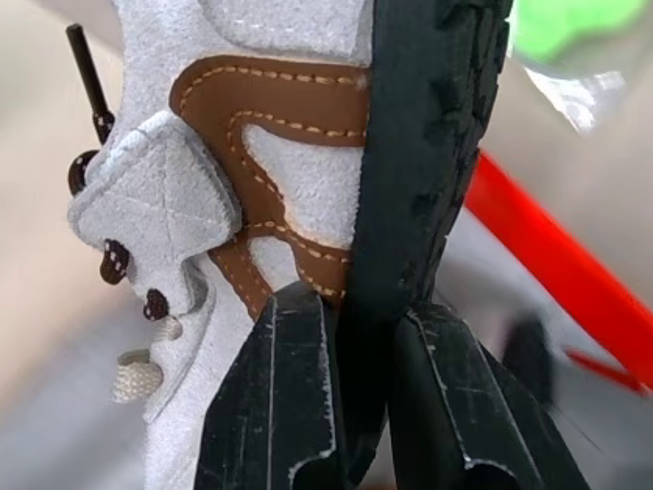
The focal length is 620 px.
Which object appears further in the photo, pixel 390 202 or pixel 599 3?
pixel 599 3

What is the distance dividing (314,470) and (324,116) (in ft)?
0.144

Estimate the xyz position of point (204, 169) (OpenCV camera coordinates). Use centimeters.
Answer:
(-1.9, -1.2, 9.4)

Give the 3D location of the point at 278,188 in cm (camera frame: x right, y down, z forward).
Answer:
(-0.7, -0.8, 9.1)

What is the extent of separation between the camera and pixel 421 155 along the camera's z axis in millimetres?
78

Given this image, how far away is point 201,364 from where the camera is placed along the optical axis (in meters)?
0.131

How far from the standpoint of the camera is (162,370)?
5.29 inches

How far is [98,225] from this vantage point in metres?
0.113

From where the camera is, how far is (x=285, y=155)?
8.7 cm

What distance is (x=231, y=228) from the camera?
99mm

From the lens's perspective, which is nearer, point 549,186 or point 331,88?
point 331,88

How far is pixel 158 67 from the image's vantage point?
3.62 inches

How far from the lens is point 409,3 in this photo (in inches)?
2.80

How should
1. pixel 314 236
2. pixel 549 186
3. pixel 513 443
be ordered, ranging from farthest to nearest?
pixel 549 186 → pixel 314 236 → pixel 513 443

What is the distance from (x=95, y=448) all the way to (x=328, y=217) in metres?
0.168

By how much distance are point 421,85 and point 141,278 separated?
0.233 ft

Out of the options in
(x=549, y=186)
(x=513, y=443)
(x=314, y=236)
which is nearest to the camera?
(x=513, y=443)

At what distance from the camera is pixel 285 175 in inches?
3.48

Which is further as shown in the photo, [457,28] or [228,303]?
[228,303]

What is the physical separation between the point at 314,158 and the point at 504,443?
43 millimetres

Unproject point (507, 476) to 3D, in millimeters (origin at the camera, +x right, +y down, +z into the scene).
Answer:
(18, 23, 61)

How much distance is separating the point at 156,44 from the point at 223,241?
0.032 m
